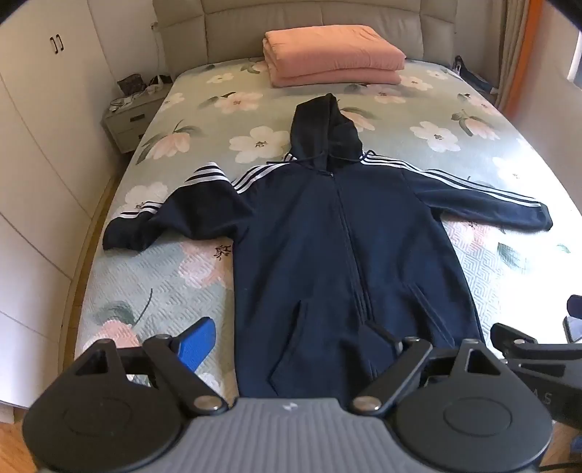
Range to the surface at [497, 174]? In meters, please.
0.693

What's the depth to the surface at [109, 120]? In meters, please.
1.334

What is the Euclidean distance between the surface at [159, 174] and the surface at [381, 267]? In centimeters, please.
68.8

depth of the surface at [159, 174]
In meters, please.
0.750

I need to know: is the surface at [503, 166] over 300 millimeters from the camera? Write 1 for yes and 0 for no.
1

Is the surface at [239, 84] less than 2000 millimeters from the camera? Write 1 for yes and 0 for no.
1

